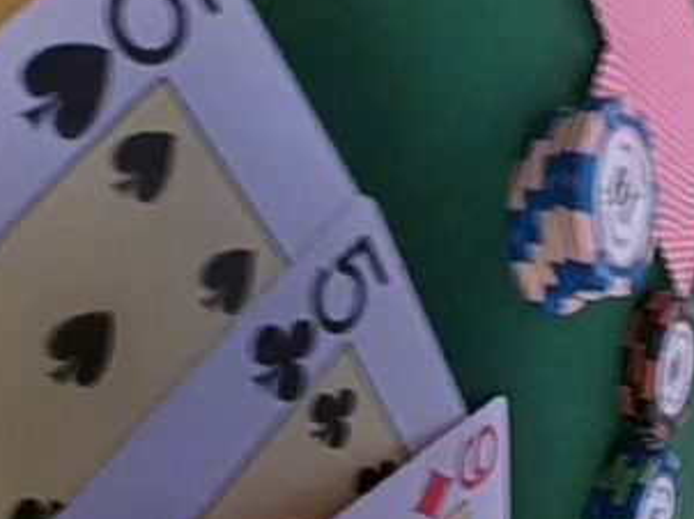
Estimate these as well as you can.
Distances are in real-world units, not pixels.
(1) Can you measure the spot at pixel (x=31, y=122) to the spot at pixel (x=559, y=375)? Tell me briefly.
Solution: Around 5.0 inches.
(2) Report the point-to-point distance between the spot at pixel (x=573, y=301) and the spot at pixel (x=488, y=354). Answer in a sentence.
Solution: They're about 1.1 inches apart.
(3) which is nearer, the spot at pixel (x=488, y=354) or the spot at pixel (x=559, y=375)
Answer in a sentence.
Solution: The spot at pixel (x=488, y=354) is nearer.
